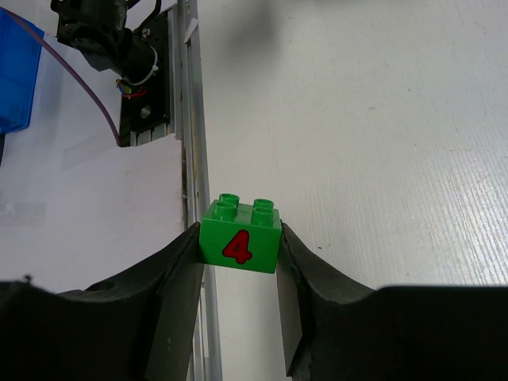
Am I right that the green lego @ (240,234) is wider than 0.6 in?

yes

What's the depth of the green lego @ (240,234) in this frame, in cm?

12.2 cm

